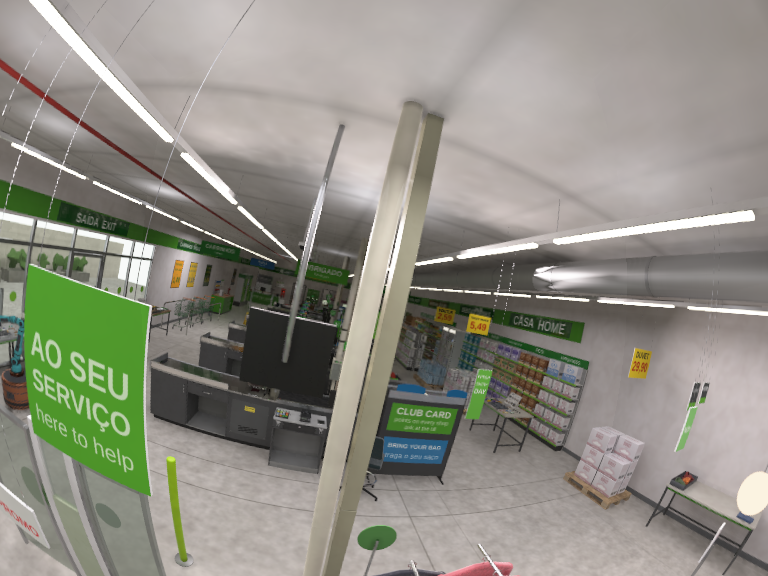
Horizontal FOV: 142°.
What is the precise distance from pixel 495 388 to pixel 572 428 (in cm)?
317.2

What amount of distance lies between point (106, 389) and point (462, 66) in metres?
1.641

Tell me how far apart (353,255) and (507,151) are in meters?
8.220

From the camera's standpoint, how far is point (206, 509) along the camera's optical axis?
233.6 cm

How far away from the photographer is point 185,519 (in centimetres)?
205.2

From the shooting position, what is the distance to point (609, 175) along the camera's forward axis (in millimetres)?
1475

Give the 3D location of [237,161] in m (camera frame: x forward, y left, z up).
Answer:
(2.780, 1.520, 1.313)

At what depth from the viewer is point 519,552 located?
248.7 centimetres

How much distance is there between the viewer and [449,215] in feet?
10.873

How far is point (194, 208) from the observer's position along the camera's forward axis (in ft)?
20.493

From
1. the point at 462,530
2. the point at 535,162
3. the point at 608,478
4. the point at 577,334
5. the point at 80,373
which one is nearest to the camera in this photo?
the point at 80,373

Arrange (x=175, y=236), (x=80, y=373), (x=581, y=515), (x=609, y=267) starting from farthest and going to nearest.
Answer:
(x=175, y=236) > (x=581, y=515) > (x=609, y=267) > (x=80, y=373)

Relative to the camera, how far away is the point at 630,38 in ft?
1.821

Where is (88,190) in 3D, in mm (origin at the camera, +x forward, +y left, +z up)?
(3909, 5854, 1932)

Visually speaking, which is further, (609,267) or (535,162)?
(609,267)

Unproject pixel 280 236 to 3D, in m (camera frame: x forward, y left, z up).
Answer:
(8.638, 3.032, 1.509)

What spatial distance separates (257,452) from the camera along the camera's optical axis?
3859 millimetres

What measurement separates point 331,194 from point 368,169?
1087 mm

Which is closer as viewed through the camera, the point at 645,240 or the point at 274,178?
the point at 645,240

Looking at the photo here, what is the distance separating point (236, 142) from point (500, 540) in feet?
17.081

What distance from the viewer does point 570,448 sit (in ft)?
18.097

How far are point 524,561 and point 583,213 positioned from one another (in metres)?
3.788

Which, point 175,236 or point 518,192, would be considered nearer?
point 518,192
